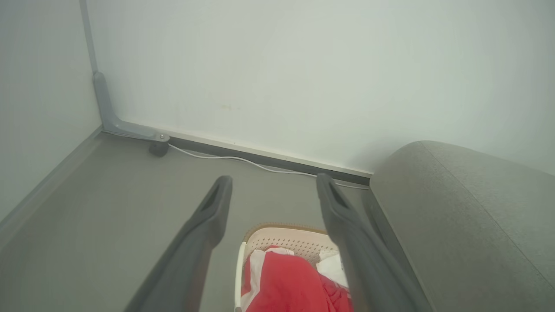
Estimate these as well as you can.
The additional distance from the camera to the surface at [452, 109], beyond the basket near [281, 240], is 9.0 inches.
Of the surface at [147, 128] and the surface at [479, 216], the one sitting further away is the surface at [147, 128].
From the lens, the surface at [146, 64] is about 24.2 inches away.
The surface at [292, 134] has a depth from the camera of 31.4 inches.
